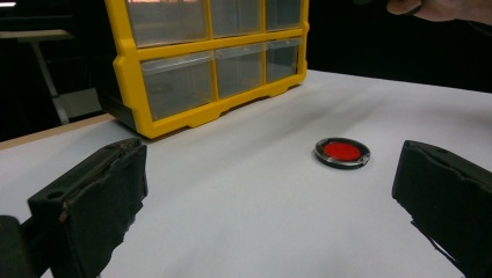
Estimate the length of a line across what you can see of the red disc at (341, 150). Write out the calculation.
Physical size ≈ 3.9 cm
Edges: (324, 149), (359, 153)
Apparent size = √((359 − 324)² + (153 − 149)²) = 35 px
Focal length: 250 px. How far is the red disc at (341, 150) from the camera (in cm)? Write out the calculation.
Distance = focal length × physical size ÷ apparent size = 250 × 3.9 ÷ 35 = 27.9 cm
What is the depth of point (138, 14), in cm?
29.4
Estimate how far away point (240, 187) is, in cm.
25.1
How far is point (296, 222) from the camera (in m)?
0.21
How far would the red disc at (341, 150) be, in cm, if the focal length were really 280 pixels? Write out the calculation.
Distance = focal length × physical size ÷ apparent size = 280 × 3.9 ÷ 35 = 31.2 cm
